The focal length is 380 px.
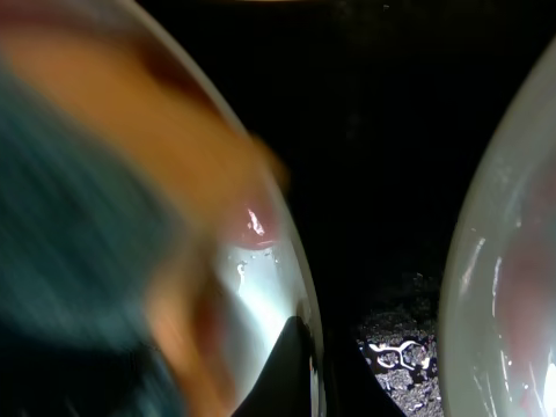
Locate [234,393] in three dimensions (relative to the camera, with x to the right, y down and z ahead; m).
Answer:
(-0.013, 0.057, 0.116)

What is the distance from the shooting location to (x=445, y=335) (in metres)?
0.09

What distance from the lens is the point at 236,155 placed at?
92 mm

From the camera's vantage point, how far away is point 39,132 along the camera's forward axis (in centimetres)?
11.4

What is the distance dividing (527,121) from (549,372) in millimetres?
60

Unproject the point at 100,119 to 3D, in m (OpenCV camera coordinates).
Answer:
(-0.047, -0.024, 0.104)

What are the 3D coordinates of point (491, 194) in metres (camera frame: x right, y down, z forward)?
(0.047, -0.003, 0.080)

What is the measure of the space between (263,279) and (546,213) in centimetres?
6.9

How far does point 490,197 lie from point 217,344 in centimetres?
8.5

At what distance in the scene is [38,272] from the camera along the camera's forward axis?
5.23 inches

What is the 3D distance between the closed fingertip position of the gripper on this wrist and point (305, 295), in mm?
12

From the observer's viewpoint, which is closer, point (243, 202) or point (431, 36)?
point (431, 36)

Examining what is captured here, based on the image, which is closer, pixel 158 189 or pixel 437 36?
pixel 437 36

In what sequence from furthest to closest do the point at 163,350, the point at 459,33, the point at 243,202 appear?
the point at 163,350
the point at 243,202
the point at 459,33

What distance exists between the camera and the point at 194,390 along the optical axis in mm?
121

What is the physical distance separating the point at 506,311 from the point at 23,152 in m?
0.14

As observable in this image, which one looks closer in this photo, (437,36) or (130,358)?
(437,36)

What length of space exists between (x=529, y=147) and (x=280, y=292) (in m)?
0.07

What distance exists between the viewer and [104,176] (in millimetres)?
110

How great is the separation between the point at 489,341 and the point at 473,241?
26mm

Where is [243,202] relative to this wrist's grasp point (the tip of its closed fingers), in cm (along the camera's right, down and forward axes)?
(-1.5, -3.6, 0.1)

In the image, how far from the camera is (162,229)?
4.18 inches

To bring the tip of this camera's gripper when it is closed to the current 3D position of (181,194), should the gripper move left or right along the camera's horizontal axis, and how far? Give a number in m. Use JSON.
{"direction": "left", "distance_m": 0.032}

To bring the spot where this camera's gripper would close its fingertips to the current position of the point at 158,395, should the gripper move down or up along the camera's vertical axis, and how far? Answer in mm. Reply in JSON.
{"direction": "down", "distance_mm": 28}

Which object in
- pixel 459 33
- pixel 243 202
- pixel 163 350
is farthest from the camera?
pixel 163 350

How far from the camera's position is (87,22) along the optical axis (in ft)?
0.32

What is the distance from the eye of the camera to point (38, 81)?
0.11m
